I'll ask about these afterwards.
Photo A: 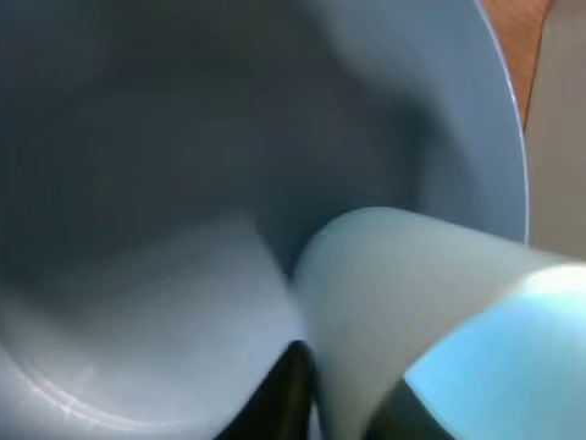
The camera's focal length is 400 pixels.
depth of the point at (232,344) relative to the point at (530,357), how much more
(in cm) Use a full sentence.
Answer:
The point at (232,344) sits deeper in the scene than the point at (530,357), by 3.2 centimetres.
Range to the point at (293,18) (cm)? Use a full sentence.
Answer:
The camera's distance to the point at (293,18) comes out to 11.5 centimetres.
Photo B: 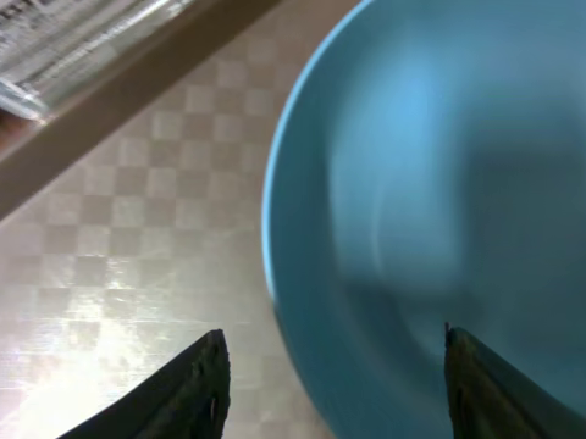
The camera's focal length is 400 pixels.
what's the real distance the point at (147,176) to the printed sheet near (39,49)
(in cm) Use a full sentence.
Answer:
distance from the point at (147,176) to the printed sheet near (39,49) is roughly 5.6 centimetres
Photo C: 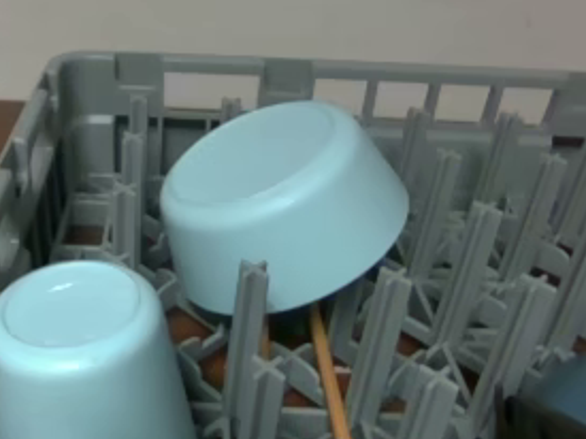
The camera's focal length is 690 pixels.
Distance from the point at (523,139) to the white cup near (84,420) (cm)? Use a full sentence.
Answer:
The real-world distance between the white cup near (84,420) and the point at (523,139) is approximately 34.5 centimetres.
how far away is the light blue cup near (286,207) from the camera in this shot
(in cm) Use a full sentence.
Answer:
Judging by eye, the light blue cup near (286,207) is 28.4 centimetres from the camera.
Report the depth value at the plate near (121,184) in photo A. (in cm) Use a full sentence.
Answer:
From where the picture was taken, the plate near (121,184) in photo A is about 11.2 centimetres away.
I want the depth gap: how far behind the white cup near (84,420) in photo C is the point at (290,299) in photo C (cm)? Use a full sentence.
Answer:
The range offset of the point at (290,299) in photo C beyond the white cup near (84,420) in photo C is 10.3 centimetres.
